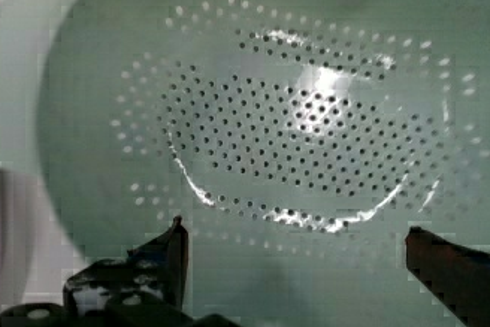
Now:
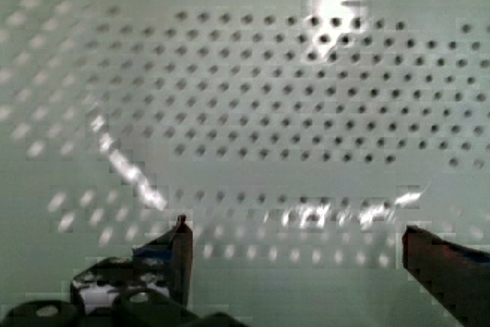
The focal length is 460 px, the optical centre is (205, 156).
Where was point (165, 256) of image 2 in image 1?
on the gripper
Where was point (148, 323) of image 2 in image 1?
on the gripper
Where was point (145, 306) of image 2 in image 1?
on the gripper
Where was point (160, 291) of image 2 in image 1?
on the gripper
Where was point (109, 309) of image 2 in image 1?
on the gripper
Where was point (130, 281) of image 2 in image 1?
on the gripper
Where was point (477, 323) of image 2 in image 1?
on the gripper
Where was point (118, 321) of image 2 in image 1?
on the gripper
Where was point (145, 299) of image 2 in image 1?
on the gripper
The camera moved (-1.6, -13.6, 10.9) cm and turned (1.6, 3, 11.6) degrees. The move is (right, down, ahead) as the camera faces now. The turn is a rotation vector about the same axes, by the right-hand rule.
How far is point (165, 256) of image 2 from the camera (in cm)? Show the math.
In image 1: it moves with the camera, so can't triangulate
Estimated depth ≈ 13.0 cm
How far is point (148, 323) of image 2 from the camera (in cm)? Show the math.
In image 1: it moves with the camera, so can't triangulate
Estimated depth ≈ 9.4 cm
